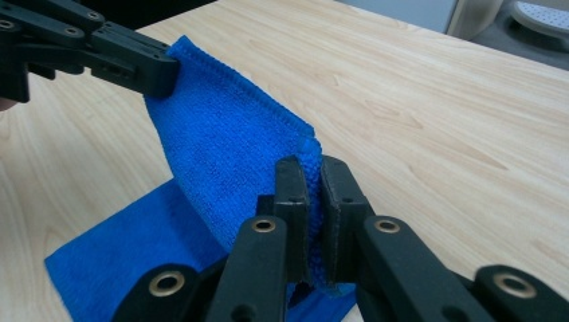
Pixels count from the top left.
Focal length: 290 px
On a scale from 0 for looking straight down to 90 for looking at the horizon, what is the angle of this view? About 42°
